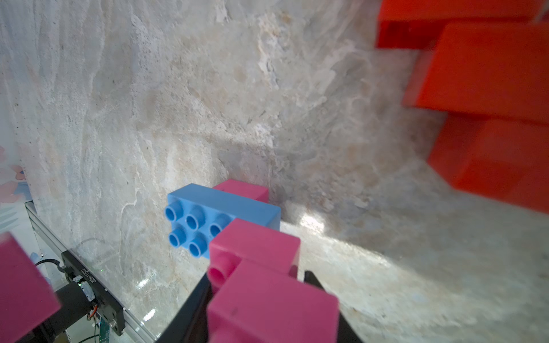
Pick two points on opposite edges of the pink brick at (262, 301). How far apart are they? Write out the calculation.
True size ~ 3.7 cm
Endpoints: (210, 301), (338, 301)
Size in the image = 338 - 210 = 128 px
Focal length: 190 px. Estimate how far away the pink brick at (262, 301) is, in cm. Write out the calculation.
Depth = focal length * true size / size in the image = 190 * 3.7 / 128 = 5.5 cm
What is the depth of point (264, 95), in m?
0.11
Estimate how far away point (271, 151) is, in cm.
11.6
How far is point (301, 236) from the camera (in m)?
0.12
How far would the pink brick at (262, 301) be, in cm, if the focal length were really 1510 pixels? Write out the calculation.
Depth = focal length * true size / size in the image = 1510 * 3.7 / 128 = 43.6 cm
